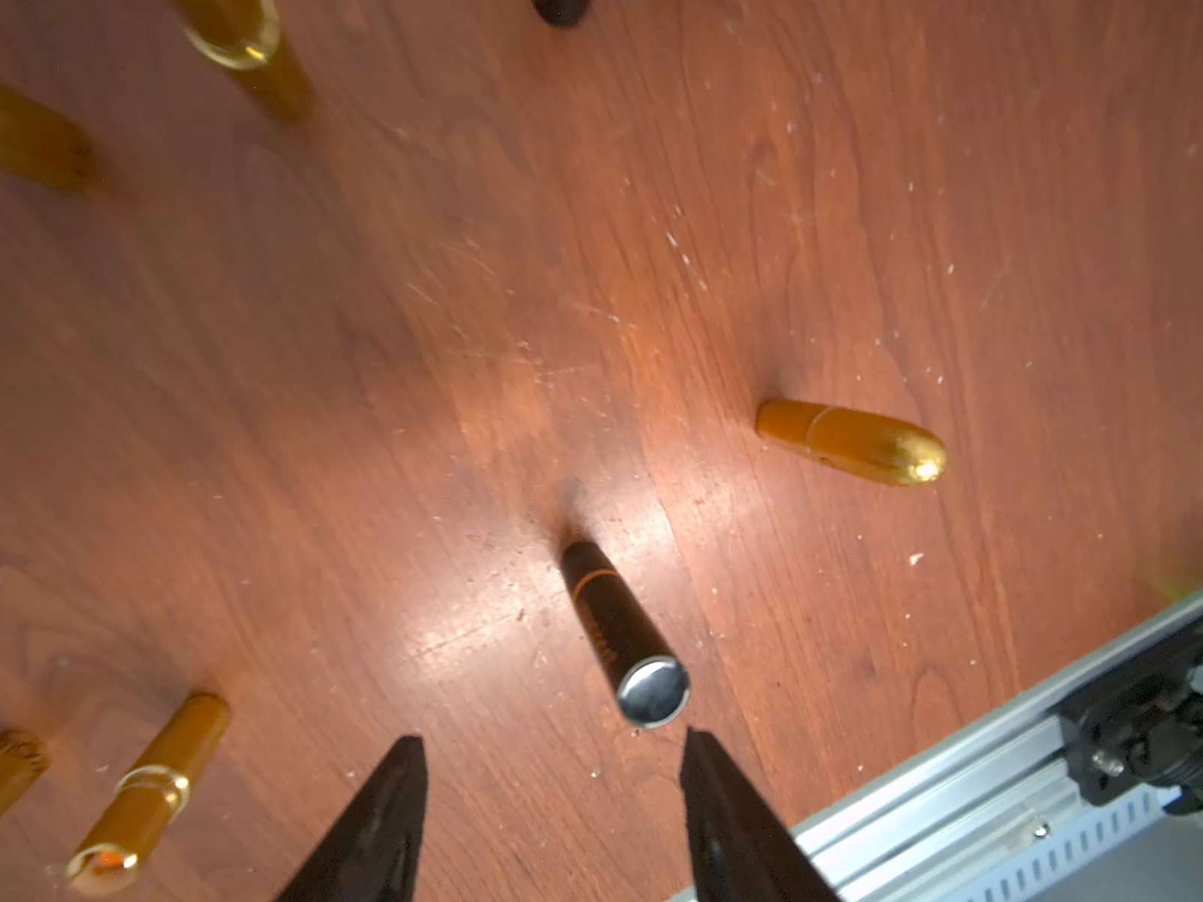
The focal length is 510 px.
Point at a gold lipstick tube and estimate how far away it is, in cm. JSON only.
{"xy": [152, 794], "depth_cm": 15.2}
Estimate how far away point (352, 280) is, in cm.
16.8
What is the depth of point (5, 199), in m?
0.147
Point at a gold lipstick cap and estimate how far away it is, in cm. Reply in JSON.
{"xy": [868, 446], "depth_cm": 15.4}
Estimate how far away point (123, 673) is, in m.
0.182
